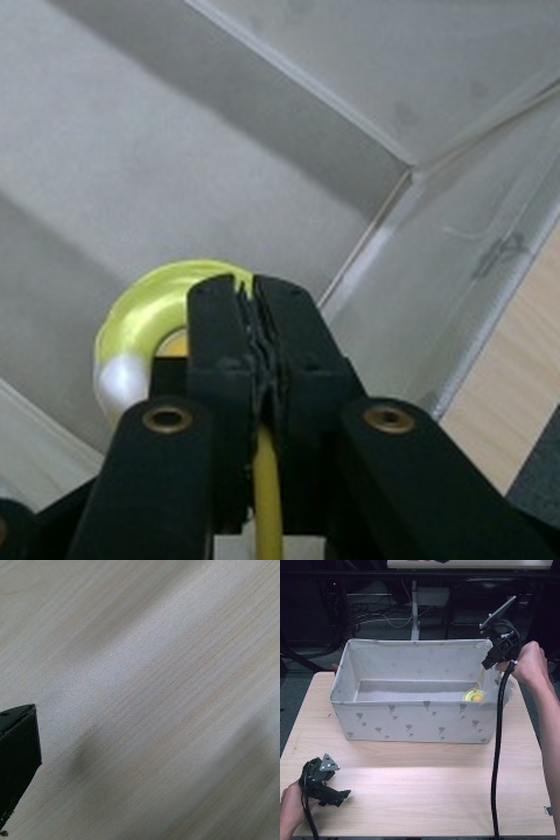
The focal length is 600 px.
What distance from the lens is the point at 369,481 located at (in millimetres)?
65

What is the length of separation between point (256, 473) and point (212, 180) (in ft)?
1.037

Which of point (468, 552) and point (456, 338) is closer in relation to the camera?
point (468, 552)

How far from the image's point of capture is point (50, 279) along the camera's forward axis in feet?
1.142

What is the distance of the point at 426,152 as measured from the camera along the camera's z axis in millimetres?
394

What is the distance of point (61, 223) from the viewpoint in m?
0.355

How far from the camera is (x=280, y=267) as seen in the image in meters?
0.382

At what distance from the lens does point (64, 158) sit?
1.190 feet

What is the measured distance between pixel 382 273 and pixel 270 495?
0.288 m

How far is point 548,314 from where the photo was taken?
42.2 cm

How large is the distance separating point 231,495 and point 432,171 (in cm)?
34.3

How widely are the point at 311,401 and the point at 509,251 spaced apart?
0.150 m

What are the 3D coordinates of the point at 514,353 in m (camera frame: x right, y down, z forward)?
(0.149, 0.047, 0.411)

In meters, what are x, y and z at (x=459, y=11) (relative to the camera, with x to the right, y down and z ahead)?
(0.084, -0.127, 0.300)

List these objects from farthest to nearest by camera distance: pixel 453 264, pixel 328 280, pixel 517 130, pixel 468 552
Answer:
pixel 328 280
pixel 517 130
pixel 453 264
pixel 468 552

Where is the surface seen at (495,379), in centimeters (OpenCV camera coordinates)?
(13.5, 6.4, 40.5)

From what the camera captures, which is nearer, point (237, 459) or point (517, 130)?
point (237, 459)

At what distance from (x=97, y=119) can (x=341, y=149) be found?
0.160 m

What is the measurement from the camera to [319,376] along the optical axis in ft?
0.266

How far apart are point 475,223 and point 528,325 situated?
18.3cm

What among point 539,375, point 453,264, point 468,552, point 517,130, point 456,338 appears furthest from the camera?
point 539,375

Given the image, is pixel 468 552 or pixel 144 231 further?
pixel 144 231

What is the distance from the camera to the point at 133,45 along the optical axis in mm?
385
